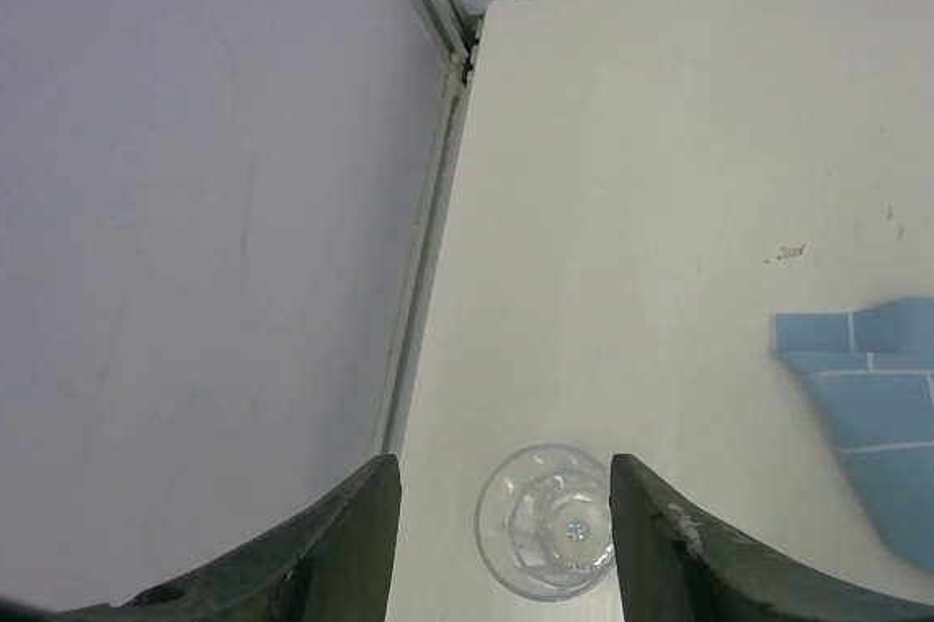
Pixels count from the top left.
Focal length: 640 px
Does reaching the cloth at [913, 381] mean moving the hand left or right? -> Right.
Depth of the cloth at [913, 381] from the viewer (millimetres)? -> Approx. 385 millimetres.
